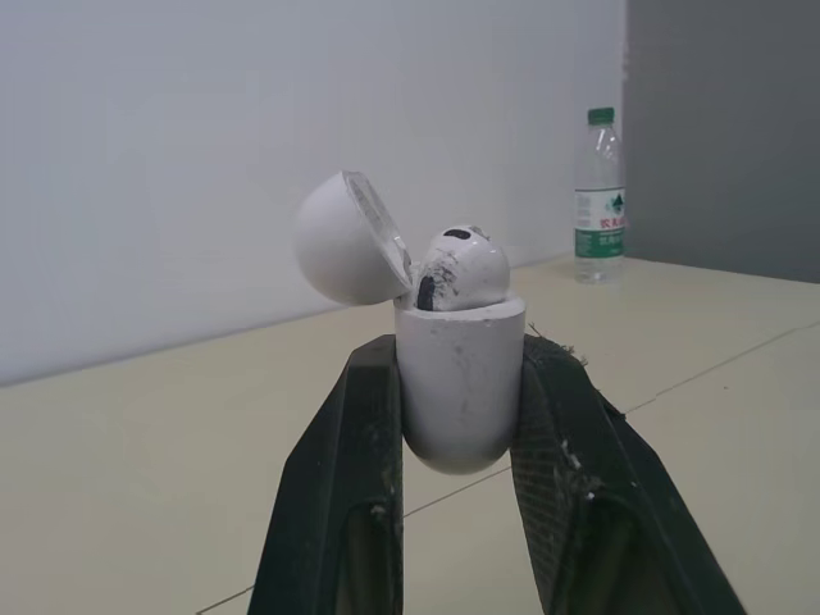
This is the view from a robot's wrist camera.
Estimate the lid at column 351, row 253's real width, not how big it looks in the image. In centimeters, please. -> 1.5 centimeters
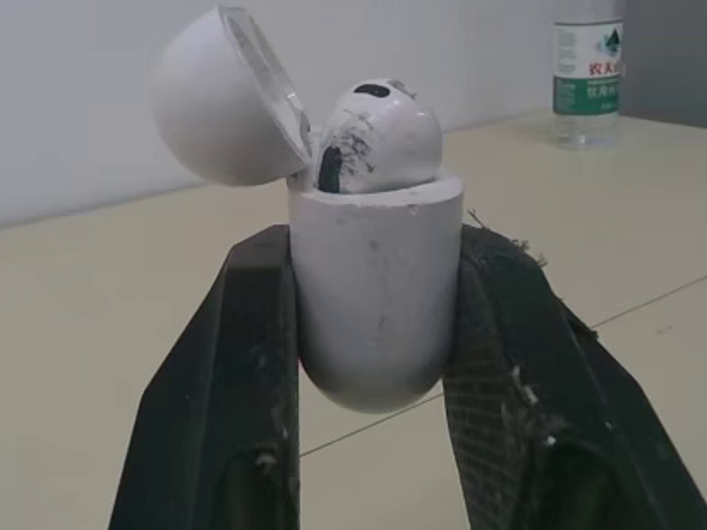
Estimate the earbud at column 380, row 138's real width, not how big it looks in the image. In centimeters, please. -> 1.4 centimeters
